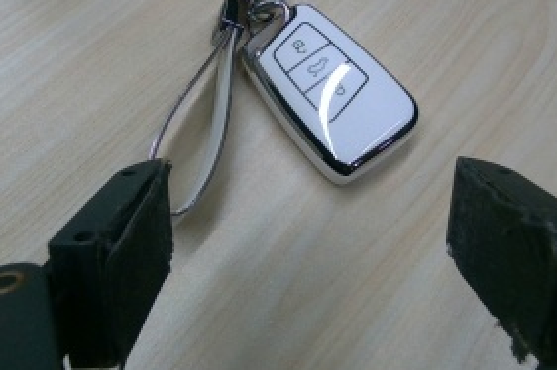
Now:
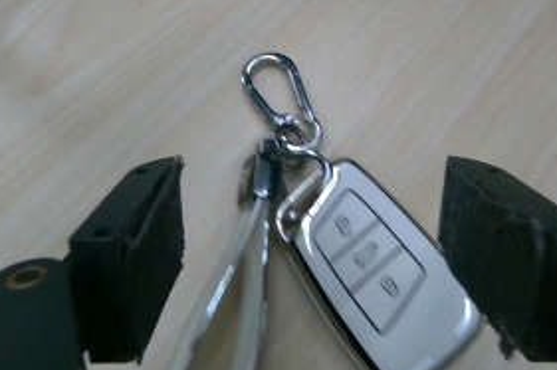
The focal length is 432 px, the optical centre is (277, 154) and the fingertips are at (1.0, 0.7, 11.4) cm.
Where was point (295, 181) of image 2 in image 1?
[263, 27]
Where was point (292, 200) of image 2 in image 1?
[258, 37]
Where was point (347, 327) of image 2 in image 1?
[299, 118]
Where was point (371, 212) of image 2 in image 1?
[324, 38]
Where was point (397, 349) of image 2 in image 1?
[342, 131]
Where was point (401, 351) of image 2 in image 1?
[345, 132]
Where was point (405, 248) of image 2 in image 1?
[352, 62]
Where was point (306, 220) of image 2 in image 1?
[268, 46]
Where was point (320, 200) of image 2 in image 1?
[281, 32]
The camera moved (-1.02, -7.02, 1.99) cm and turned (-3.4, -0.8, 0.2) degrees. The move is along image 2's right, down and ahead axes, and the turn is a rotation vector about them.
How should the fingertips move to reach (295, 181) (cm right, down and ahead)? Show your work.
Match in image 1: (263, 27)
Lens distortion: small
Without the rotation = (263, 27) rotated by (3.4, 0.8, -0.2) degrees = (268, -1)
Parallax in y = -1 − 181 = -182 px
Pixels from centre = -1 − 154 = -155 px
Depth = (focal length × move down − pixels from centre × move ahead) / parallax = (432 × (-7.02) − (-155) × 1.99) / (-182) = (-3032.64 − (-308.45)) / (-182) = -2724.19 / (-182) = 15.0 cm
Right of the camera = (x − centre x) × depth / focal length = (295 − 277) × 15.0 / 432 = 0.6 cm
Down from the camera = (y − centre y) × depth / focal length = (181 − 154) × 15.0 / 432 = 0.9 cm
Offset = (right, down, depth) − fingertips = (0.6, 0.9, 15.0) − (1.0, 0.7, 11.4) = (-0.4, 0.2, 3.6) cm
Between the fingers? no
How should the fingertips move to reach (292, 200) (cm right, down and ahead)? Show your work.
Match in image 1: (258, 37)
Lens distortion: small
Without the rotation = (258, 37) rotated by (3.4, 0.8, -0.2) degrees = (263, 9)
Parallax in y = 9 − 200 = -191 px
Pixels from centre = 9 − 154 = -145 px
Depth = (focal length × move down − pixels from centre × move ahead) / parallax = (432 × (-7.02) − (-145) × 1.99) / (-191) = (-3032.64 − (-288.55)) / (-191) = -2744.09 / (-191) = 14.4 cm
Right of the camera = (x − centre x) × depth / focal length = (292 − 277) × 14.4 / 432 = 0.5 cm
Down from the camera = (y − centre y) × depth / focal length = (200 − 154) × 14.4 / 432 = 1.5 cm
Offset = (right, down, depth) − fingertips = (0.5, 1.5, 14.4) − (1.0, 0.7, 11.4) = (-0.5, 0.8, 3.0) cm
Between the fingers? no
